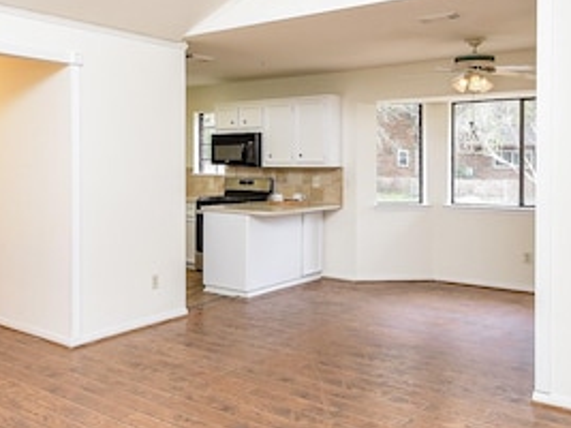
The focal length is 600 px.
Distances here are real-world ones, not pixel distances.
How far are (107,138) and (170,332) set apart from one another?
1603 mm

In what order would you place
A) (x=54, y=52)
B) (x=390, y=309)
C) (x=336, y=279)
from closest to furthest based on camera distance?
(x=54, y=52)
(x=390, y=309)
(x=336, y=279)

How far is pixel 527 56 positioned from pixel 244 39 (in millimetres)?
2831

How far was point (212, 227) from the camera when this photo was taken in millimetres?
6138

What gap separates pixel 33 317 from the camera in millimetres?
4577

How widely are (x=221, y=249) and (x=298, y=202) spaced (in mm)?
1479

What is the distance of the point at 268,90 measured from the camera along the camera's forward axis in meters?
7.53

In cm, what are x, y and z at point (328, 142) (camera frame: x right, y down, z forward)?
(44, -82, 681)

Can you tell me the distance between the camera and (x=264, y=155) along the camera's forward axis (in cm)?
722

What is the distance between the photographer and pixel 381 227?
696 centimetres

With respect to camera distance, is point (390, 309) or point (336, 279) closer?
point (390, 309)

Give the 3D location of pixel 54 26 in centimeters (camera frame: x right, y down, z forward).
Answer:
(-165, -133, 405)

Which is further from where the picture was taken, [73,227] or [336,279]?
[336,279]

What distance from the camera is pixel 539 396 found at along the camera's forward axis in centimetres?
359

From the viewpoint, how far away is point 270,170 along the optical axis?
7.60 meters

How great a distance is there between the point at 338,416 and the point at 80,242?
2.21 m

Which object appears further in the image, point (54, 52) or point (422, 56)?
point (422, 56)

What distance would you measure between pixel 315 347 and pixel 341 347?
185mm

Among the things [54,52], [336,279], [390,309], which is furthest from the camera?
[336,279]

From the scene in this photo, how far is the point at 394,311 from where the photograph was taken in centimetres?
564

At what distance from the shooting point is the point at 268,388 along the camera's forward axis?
12.1 ft

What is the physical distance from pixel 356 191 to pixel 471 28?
255 centimetres

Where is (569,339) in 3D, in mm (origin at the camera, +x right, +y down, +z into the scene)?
(1507, 658, 3512)
